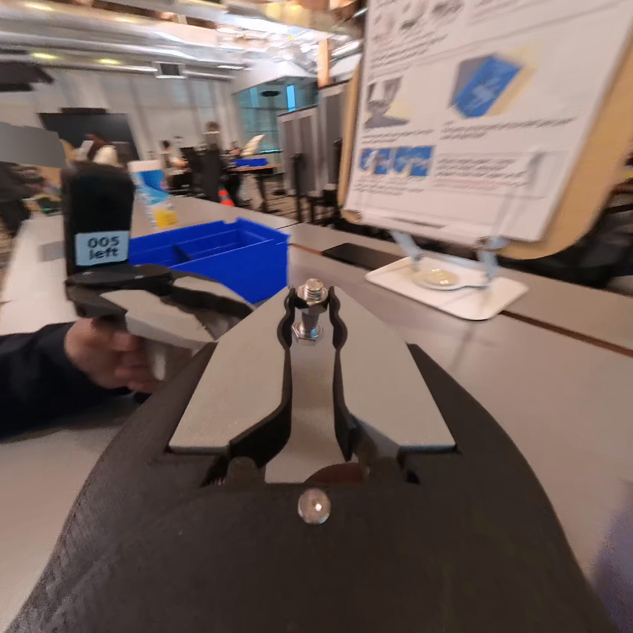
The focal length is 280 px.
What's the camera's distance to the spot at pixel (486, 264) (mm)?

414

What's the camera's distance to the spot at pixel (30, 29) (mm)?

3799

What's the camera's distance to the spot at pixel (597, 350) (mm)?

329

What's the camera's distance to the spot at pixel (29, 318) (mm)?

474

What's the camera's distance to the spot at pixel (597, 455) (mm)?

227

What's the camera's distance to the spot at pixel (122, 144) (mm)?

4076

